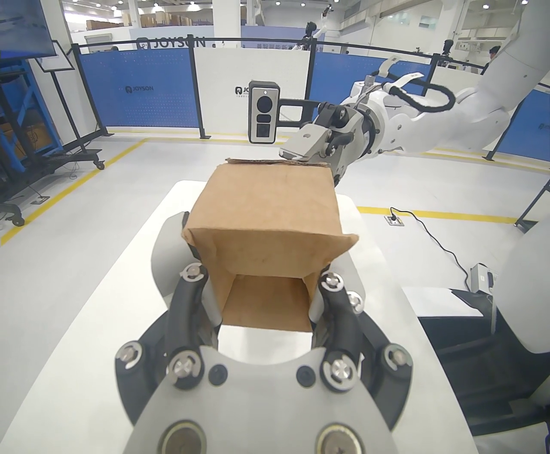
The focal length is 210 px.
### Is the carton at pixel (266, 201) further away from the camera than the surface at (375, 209)? Answer yes or no.
No.

### Can you tell how far the surface at (464, 432) is from the camera? A rough figure will do. Answer in a sentence.
Looking through the camera, the surface at (464, 432) is about 0.23 meters away.

### Quick check: how far is the carton at pixel (266, 201) from the surface at (453, 35)? A rough figure will do. Answer in a sentence.
The carton at pixel (266, 201) and the surface at (453, 35) are 5.91 meters apart.

